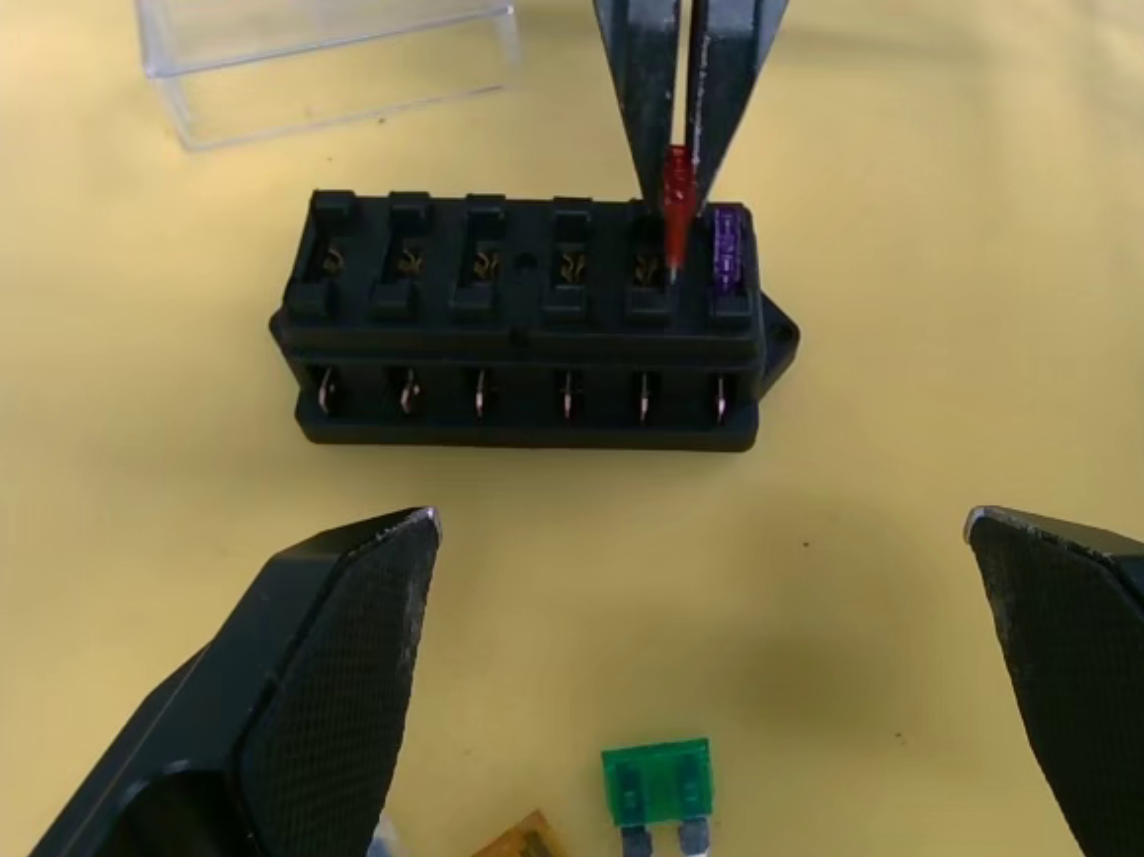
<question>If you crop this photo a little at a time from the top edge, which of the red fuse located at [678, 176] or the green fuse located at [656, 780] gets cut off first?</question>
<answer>the red fuse</answer>
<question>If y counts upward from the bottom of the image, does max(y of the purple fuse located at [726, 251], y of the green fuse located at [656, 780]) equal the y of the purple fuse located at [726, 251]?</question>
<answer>yes</answer>
